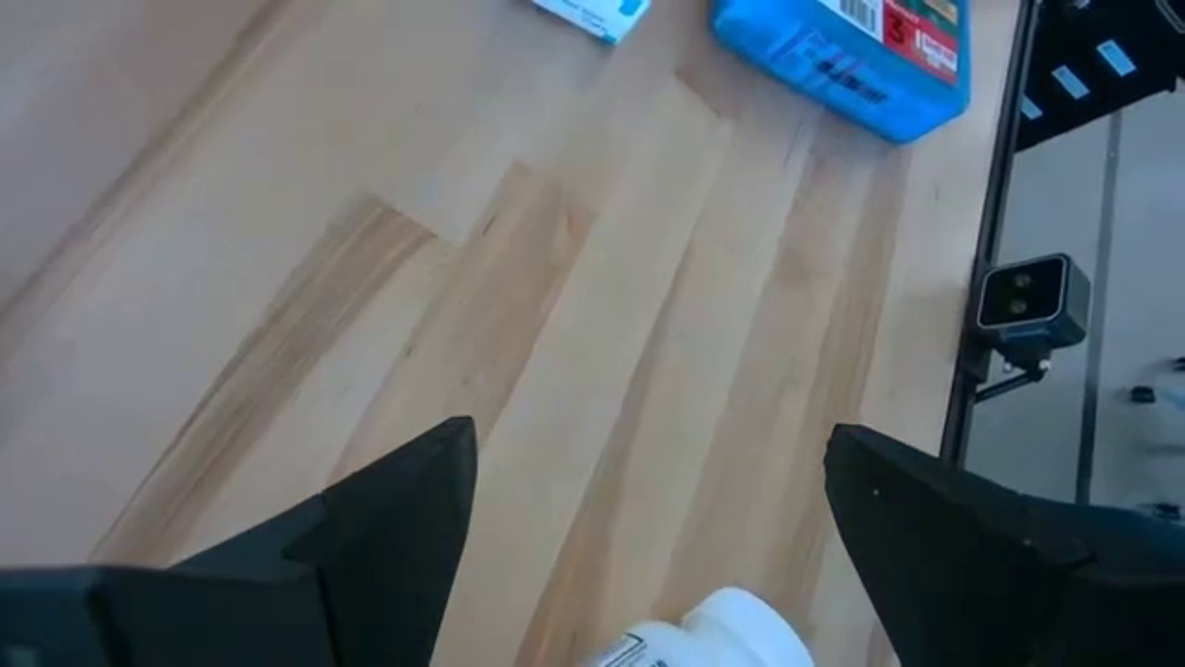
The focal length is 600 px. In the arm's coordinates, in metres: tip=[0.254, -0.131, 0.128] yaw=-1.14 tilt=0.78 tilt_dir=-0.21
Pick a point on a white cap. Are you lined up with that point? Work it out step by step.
White cap: at (734, 610)
Spot straight below the gripper: (448, 466)
Offset right in the image ≈ 0.088 m
Offset up in the image ≈ -0.049 m
Image right, in the arm's axes = (cos(yaw), sin(yaw)) = (cos(-1.14), sin(-1.14)) = (0.418, -0.909)
Image up, in the arm's axes = (-sin(yaw), cos(yaw)) = (0.909, 0.418)
Move = offset right · image right + offset up · image up = 0.088 · (0.418, -0.909) + (-0.049) · (0.909, 0.418) = (-0.008, -0.100) m
Goal = tip + move = (0.254, -0.131) + (-0.008, -0.100) = (0.246, -0.231) m
Length of the move = √((-0.008)² + (-0.100)²) = 0.100 m
Lined up (within 0.02 m)? 0.100 ≥ 0.02, so no
